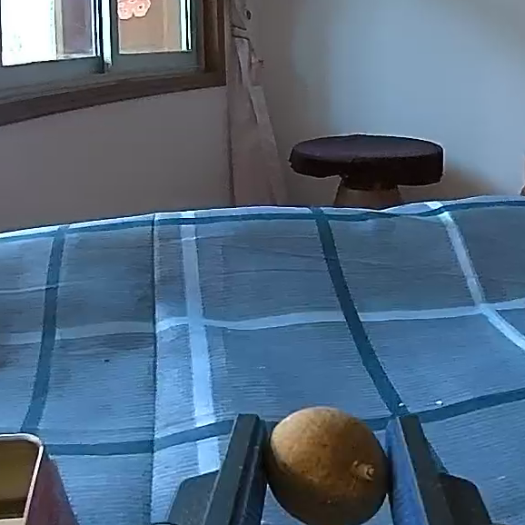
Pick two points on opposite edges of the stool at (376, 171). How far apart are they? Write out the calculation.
Real span ≈ 59.4 cm
Edge pixels: (291, 167), (441, 175)
Span in the image = √((441 − 291)² + (175 − 167)²) = 150 px
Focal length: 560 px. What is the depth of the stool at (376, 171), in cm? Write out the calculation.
Distance from the camera = focal length × real span ÷ span in the image = 560 × 59.4 ÷ 150 = 221.8 cm
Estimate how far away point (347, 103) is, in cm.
253.4
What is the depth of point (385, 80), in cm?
244.3
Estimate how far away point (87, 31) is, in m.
1.64
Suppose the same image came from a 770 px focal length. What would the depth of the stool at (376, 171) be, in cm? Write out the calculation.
Distance from the camera = focal length × real span ÷ span in the image = 770 × 59.4 ÷ 150 = 304.9 cm
